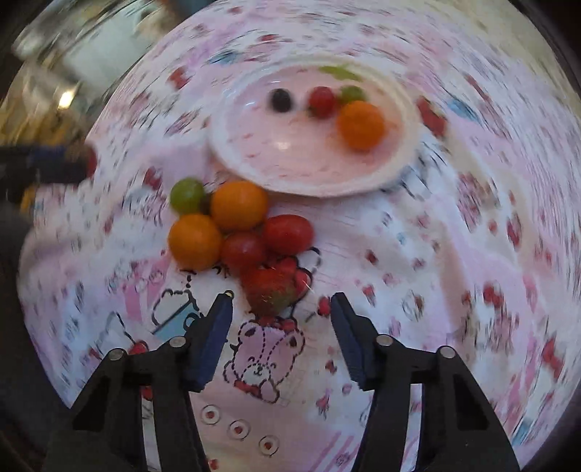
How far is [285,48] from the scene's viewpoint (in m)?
0.222

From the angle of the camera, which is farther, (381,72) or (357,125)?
(381,72)

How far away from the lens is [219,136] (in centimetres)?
18.0

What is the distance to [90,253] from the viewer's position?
0.182 metres

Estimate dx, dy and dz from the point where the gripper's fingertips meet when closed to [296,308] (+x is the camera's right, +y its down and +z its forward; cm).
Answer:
(0.9, 0.8, 1.5)

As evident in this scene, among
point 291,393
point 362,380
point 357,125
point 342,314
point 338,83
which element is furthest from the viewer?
point 338,83

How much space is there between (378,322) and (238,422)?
117mm

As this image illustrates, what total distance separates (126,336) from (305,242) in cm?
15.8

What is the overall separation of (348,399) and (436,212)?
0.477 feet

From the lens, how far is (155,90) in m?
0.232

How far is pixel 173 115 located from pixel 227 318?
0.847 feet

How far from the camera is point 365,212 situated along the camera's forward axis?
15.6 cm

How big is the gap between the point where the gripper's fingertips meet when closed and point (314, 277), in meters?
0.034

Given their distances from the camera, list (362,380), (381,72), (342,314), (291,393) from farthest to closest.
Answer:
(381,72) → (291,393) → (342,314) → (362,380)

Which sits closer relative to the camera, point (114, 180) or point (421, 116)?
point (421, 116)

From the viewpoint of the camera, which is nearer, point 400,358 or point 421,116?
point 400,358

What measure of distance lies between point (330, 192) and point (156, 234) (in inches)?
6.00

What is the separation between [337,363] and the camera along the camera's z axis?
0.127 meters

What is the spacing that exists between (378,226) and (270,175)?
91 millimetres

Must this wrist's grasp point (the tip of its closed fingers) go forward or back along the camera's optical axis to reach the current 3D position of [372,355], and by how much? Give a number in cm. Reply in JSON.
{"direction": "back", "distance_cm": 5.9}

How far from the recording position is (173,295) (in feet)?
0.486

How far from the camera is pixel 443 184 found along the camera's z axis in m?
0.153

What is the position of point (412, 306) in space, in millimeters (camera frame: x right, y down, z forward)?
(89, 44, 129)

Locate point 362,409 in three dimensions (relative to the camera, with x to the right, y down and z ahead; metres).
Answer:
(0.053, 0.109, 0.108)

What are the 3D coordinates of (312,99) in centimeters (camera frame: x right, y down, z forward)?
(2.9, -13.4, 17.9)

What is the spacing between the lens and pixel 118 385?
1.87 inches

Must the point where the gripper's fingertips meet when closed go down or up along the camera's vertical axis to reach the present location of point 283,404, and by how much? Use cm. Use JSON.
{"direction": "down", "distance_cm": 6.9}
